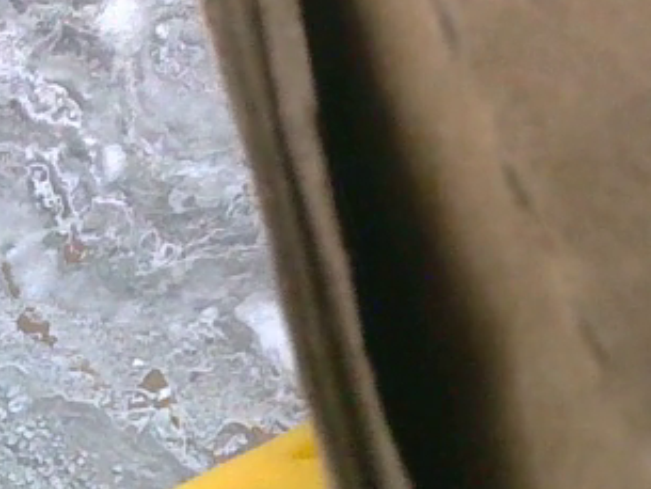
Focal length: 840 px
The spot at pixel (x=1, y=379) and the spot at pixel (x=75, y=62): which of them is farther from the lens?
Between the spot at pixel (x=1, y=379) and the spot at pixel (x=75, y=62), the more distant from the lens is the spot at pixel (x=75, y=62).

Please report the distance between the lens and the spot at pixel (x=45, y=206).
The scene depth at the spot at pixel (x=45, y=206) is 22.1 cm.

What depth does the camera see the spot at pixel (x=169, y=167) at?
The scene depth at the spot at pixel (x=169, y=167) is 22.0 cm.

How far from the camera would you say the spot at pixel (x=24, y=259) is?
The camera's distance to the spot at pixel (x=24, y=259) comes out to 21.6 cm.

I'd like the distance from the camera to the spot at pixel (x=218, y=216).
The camera sees the spot at pixel (x=218, y=216) at a depth of 21.3 cm.

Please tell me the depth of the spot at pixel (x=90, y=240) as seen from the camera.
The picture puts the spot at pixel (x=90, y=240) at a depth of 21.5 cm.

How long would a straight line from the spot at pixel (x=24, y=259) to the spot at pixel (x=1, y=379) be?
Taking depth into account, the spot at pixel (x=24, y=259) and the spot at pixel (x=1, y=379) are 2.9 cm apart.

